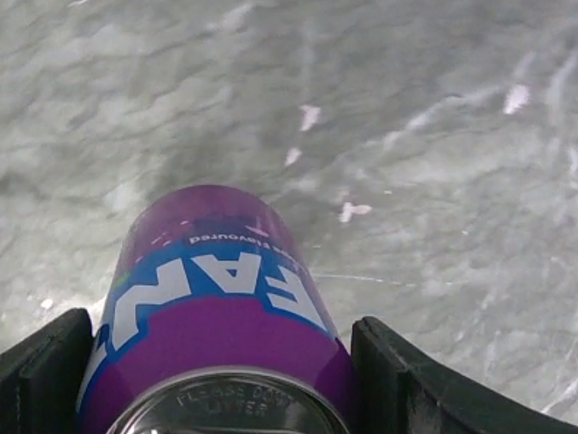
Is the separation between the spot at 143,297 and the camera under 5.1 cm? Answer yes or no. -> no
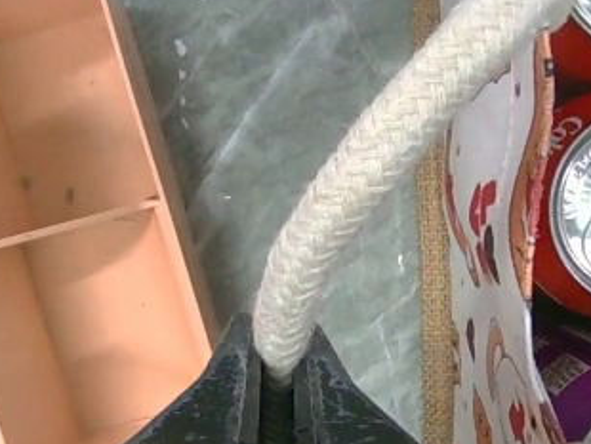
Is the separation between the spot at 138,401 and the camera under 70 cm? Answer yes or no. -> yes
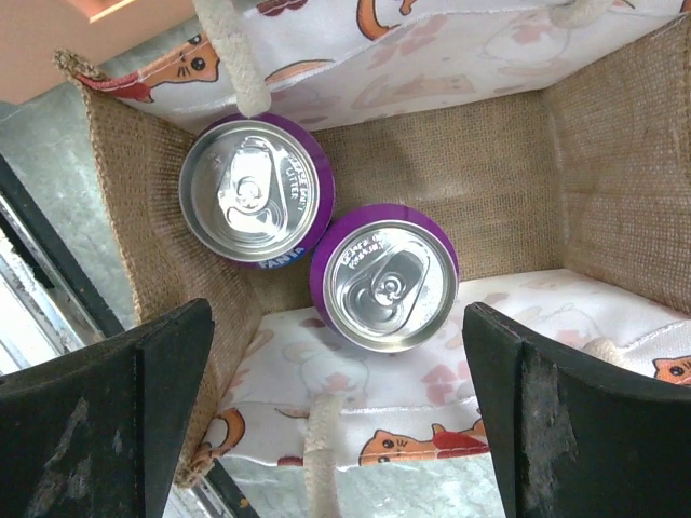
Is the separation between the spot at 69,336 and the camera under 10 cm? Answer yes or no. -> no
